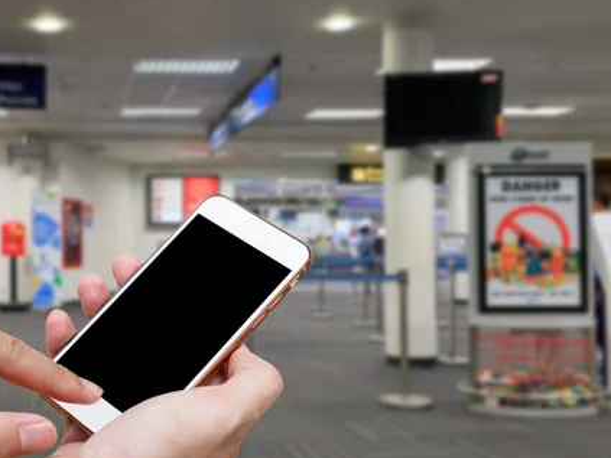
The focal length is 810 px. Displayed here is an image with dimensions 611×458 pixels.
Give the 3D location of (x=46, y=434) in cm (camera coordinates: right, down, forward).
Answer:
(-20, 16, 63)

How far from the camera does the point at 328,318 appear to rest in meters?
11.0

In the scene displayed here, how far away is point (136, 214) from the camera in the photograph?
702 inches

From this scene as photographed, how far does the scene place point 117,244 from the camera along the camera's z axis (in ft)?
57.1

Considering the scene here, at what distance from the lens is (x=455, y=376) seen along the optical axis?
653 centimetres

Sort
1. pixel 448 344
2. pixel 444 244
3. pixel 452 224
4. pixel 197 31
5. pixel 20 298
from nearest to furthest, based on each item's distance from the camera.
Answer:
1. pixel 197 31
2. pixel 448 344
3. pixel 444 244
4. pixel 20 298
5. pixel 452 224

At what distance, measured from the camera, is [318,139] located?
1446 cm

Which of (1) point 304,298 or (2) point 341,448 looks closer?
(2) point 341,448

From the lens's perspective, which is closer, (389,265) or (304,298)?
(389,265)

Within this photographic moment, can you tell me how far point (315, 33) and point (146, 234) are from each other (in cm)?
1150

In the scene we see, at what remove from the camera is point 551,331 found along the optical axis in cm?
534

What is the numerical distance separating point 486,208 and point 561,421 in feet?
4.49

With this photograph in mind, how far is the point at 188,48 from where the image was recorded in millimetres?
7546

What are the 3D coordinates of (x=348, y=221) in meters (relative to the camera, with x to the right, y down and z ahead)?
(1.12, -0.19, 20.89)

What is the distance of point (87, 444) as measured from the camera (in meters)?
0.66

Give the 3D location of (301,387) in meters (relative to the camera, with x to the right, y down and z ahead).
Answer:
(-0.03, 1.18, 6.02)

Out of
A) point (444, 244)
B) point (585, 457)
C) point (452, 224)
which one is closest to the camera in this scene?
point (585, 457)

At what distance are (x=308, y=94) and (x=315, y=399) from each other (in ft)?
19.0

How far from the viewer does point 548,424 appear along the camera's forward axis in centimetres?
485

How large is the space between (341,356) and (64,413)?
6.90m

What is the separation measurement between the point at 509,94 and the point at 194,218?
10414 mm

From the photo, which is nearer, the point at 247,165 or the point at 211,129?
the point at 211,129

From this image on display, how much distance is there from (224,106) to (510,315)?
22.2ft
